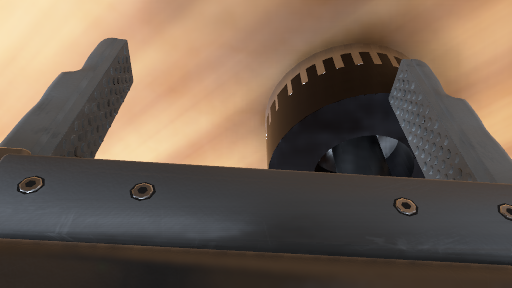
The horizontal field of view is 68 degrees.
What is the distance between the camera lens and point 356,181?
7.8 centimetres

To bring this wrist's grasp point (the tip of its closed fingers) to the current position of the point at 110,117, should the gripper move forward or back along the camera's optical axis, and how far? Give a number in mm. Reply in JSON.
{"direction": "back", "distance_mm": 22}

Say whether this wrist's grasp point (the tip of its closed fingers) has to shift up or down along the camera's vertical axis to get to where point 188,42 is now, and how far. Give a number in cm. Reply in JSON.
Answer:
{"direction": "up", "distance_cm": 2.3}

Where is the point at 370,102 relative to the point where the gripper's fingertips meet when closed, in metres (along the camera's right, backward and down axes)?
(0.048, -0.009, 0.013)

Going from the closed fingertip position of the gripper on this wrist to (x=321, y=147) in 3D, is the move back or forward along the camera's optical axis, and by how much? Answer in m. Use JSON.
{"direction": "forward", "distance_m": 0.027}

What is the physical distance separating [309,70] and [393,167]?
0.08 metres

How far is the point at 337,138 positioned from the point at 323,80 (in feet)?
0.10

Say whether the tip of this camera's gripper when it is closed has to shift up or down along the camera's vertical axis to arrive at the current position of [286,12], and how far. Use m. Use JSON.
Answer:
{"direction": "up", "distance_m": 0.035}

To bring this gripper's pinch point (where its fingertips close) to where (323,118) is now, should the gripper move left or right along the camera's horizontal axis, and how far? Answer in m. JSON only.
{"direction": "right", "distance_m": 0.028}

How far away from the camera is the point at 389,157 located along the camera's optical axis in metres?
0.23

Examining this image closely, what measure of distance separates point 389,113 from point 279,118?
0.175ft

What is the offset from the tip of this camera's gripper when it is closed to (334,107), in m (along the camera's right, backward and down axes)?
(0.032, -0.011, 0.015)

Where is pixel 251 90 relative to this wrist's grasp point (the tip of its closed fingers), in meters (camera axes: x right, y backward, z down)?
(-0.006, -0.061, 0.000)

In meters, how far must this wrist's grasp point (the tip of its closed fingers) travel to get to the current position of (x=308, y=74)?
0.04

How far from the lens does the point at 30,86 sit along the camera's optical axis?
0.22m

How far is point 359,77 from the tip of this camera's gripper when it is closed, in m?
0.05

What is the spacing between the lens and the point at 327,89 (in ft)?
0.59

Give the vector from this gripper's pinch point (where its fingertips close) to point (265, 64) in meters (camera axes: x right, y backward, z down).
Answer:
(0.002, -0.050, -0.013)

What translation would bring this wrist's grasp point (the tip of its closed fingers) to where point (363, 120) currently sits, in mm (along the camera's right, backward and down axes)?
(46, -16, 20)

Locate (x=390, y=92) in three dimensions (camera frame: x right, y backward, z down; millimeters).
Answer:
(59, -168, -23)
